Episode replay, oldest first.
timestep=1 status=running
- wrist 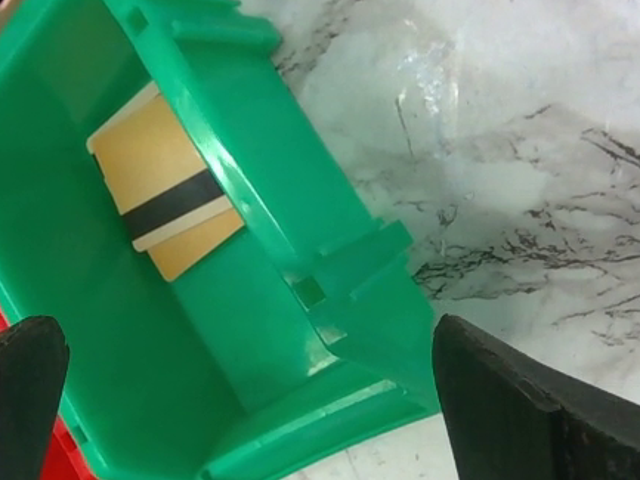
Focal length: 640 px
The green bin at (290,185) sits 54 mm from the gripper's fingertips.
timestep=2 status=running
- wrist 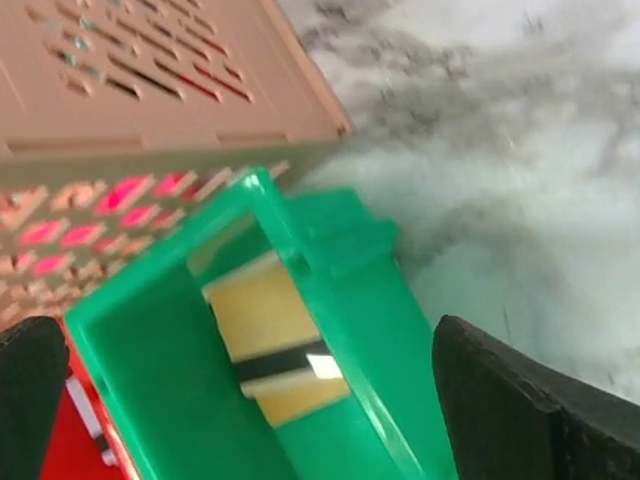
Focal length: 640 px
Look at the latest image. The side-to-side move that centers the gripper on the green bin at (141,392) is 48 mm to the left.
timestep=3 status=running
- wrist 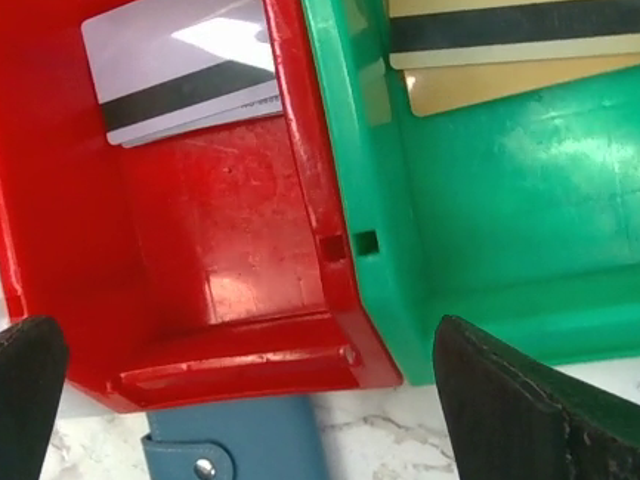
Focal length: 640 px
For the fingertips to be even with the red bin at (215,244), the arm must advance 95 mm.
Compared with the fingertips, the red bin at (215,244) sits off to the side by 17 mm to the left.
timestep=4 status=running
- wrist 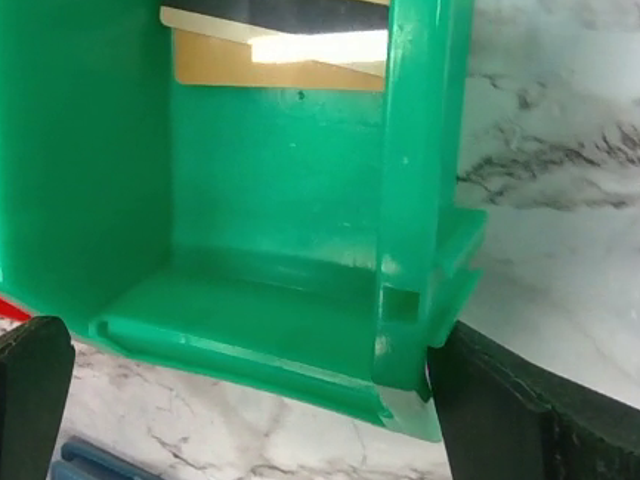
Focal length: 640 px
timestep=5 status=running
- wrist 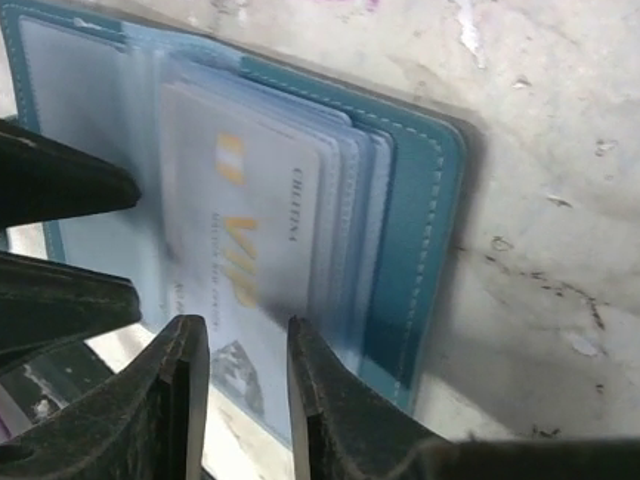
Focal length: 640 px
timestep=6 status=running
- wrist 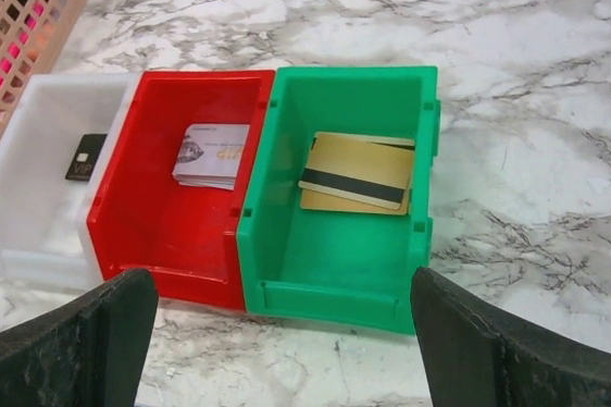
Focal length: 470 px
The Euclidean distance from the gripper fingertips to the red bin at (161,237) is 290 mm.
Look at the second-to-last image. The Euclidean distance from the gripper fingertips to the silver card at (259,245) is 20 mm.
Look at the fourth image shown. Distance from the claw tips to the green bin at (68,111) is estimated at 79 mm.
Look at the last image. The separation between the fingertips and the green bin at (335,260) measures 223 mm.
